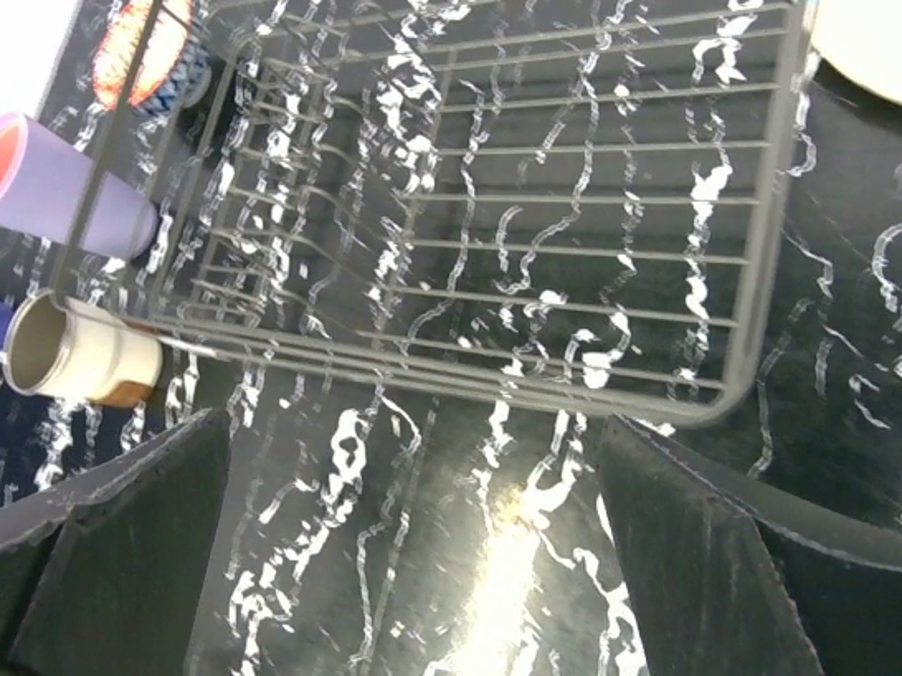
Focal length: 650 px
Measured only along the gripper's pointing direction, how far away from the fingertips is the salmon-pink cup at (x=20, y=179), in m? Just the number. 0.299
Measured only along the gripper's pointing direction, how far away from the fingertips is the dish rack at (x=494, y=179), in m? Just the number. 0.256
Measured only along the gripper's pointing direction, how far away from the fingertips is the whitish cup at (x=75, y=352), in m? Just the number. 0.202
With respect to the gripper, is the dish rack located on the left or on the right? right
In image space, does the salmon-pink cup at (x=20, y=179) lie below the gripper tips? no
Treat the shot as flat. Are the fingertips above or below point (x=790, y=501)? above
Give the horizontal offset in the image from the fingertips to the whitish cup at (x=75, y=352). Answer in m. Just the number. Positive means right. -0.233
